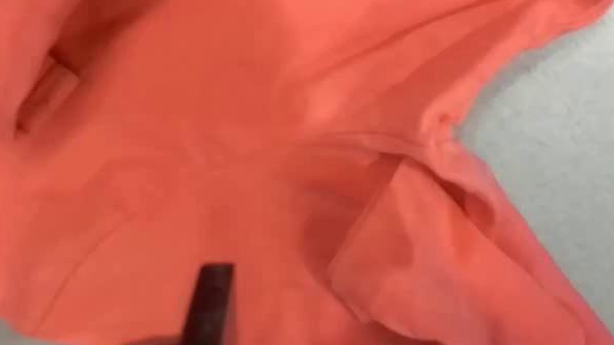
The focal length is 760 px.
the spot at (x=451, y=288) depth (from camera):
256mm.
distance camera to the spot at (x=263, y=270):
290mm.
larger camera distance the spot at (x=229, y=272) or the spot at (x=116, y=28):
The spot at (x=116, y=28).
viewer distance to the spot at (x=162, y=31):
267mm.
